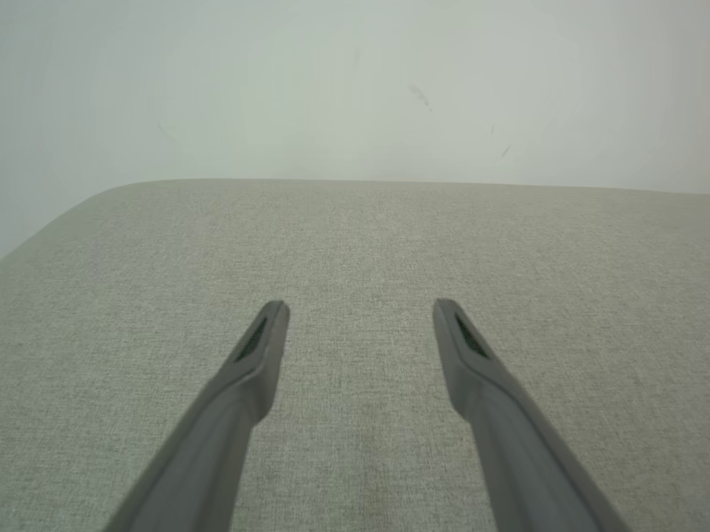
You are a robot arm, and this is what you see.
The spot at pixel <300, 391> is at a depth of 194 millimeters.
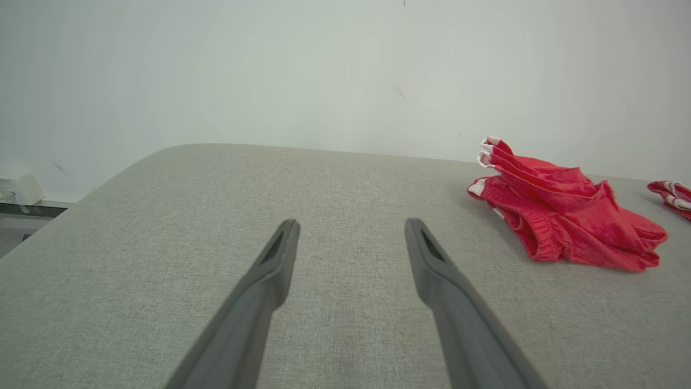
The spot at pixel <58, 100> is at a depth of 598 millimeters.
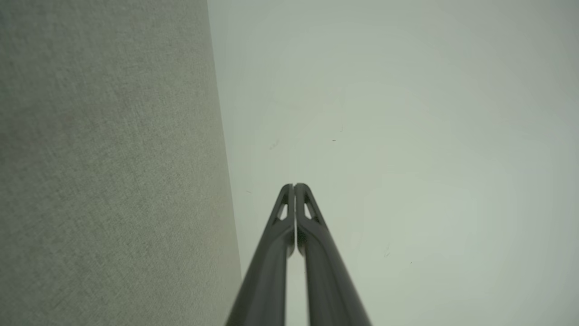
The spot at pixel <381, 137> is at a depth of 532 millimeters.
